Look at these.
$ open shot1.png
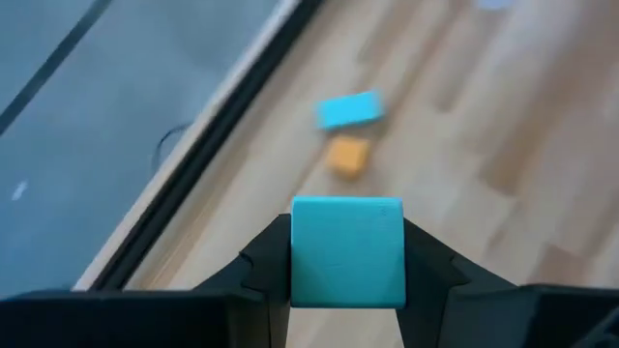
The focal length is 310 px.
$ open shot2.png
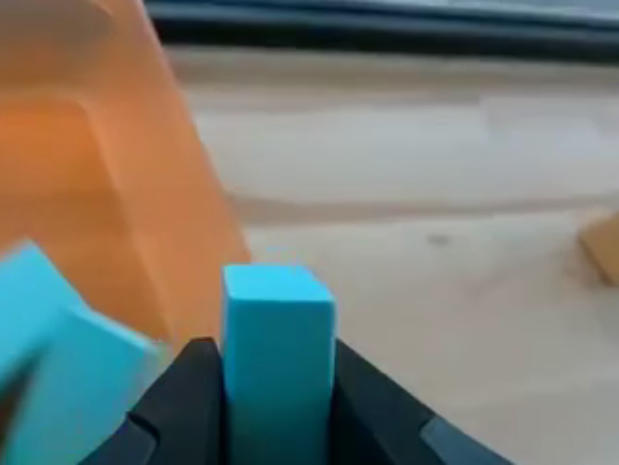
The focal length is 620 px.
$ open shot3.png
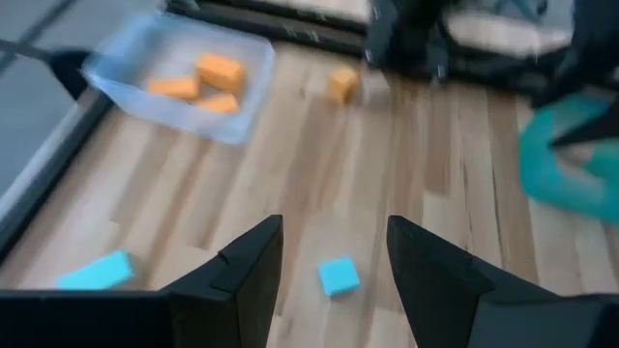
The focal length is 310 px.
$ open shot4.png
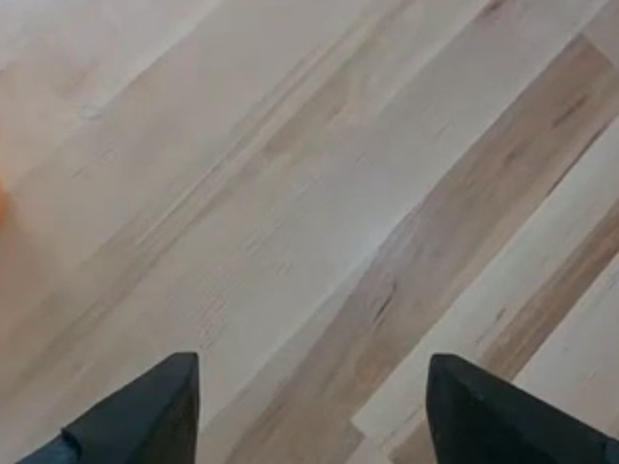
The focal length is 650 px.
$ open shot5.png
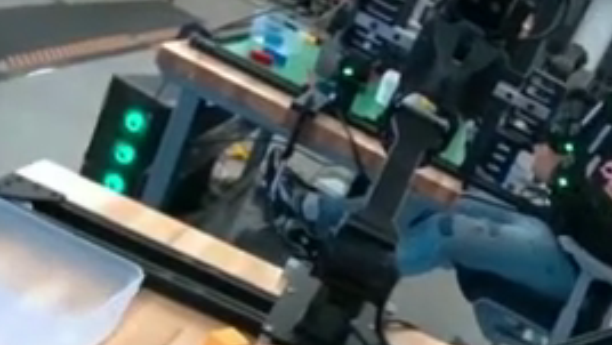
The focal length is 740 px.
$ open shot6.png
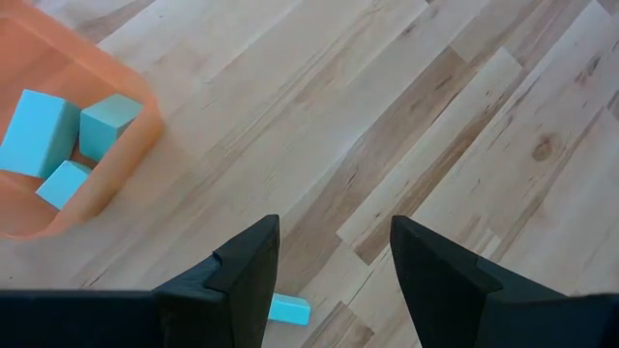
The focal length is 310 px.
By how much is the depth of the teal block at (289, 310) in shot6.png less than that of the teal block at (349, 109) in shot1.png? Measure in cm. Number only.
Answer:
7.3
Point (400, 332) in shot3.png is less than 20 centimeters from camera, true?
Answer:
no
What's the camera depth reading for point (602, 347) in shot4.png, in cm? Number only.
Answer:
31.6
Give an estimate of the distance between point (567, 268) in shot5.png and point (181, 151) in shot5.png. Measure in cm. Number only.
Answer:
108.1
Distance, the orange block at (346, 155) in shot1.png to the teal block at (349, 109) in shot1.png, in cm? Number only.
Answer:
5.4
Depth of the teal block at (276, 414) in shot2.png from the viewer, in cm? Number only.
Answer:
8.1
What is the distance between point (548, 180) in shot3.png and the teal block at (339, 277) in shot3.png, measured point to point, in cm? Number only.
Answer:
27.3
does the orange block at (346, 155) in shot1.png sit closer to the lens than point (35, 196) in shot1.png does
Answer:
yes
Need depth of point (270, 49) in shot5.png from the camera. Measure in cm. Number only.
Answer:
224.2
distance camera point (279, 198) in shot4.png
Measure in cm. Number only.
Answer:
30.2
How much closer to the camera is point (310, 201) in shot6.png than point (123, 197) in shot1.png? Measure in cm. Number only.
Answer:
98.2
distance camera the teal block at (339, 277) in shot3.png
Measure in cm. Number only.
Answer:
29.8
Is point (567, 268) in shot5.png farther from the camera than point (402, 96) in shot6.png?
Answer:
yes
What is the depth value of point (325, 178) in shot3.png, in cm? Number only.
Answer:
38.1
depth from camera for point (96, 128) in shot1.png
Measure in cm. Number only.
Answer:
134.7
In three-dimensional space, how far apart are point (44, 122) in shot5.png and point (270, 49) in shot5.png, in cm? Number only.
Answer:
153.8
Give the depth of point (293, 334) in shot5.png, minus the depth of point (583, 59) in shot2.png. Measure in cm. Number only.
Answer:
40.0
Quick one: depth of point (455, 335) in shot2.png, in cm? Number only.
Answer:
28.4
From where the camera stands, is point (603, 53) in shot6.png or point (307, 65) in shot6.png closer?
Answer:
point (307, 65) in shot6.png
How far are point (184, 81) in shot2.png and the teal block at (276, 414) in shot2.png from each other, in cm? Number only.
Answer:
23.2
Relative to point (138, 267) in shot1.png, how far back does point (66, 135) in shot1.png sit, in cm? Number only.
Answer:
103.8
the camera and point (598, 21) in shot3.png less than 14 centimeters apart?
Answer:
no
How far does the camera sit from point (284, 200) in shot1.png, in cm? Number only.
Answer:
31.9
